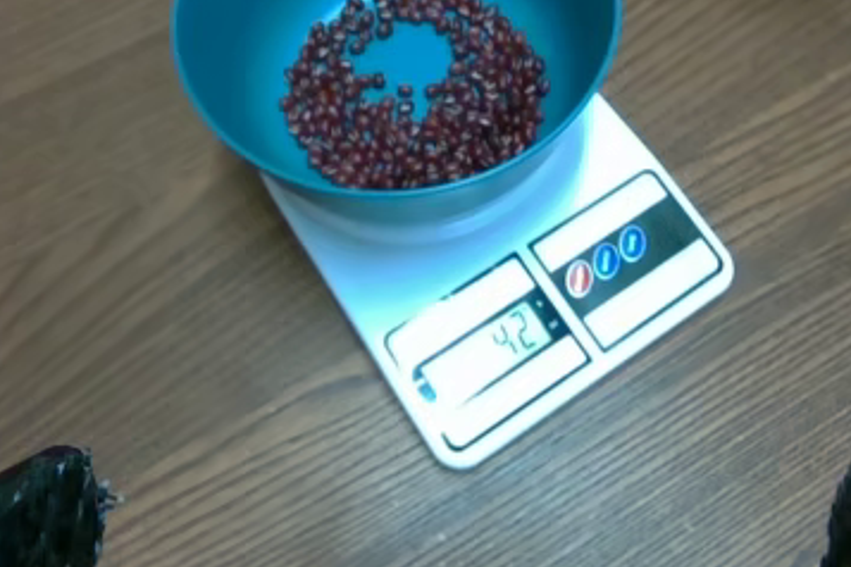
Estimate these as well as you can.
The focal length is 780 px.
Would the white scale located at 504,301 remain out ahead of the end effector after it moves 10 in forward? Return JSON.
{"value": false}
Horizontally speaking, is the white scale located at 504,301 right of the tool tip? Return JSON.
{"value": true}
